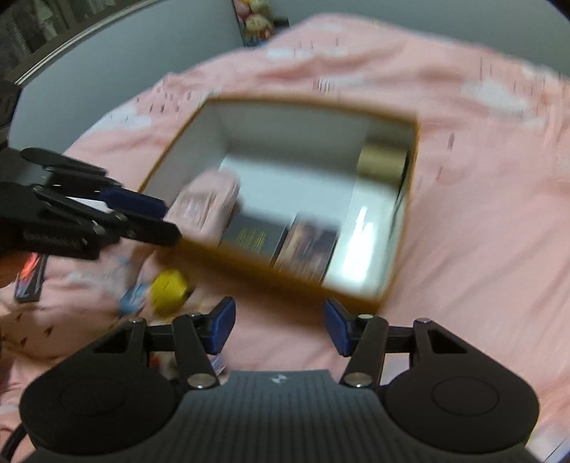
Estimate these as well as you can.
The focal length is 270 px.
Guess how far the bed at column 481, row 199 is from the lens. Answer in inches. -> The depth is 8.6in.
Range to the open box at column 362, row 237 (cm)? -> It's roughly 30.6cm from the lens.
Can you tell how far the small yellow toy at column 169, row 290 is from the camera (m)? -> It's roughly 0.304m from the lens.
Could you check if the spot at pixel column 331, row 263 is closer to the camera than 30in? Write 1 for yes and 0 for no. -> 1
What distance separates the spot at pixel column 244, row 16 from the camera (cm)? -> Maybe 140.1cm.
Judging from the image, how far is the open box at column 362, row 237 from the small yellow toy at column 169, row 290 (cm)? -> Just about 24.2cm.
